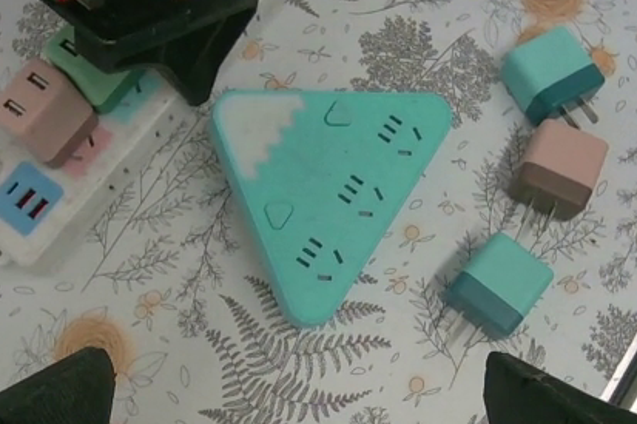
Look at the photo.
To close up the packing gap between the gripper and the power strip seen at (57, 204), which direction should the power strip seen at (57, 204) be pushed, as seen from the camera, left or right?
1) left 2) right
2
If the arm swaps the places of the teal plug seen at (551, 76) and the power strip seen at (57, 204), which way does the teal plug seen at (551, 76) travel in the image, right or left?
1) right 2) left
2
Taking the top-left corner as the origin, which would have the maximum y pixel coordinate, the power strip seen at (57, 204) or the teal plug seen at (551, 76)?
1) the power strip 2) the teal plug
1
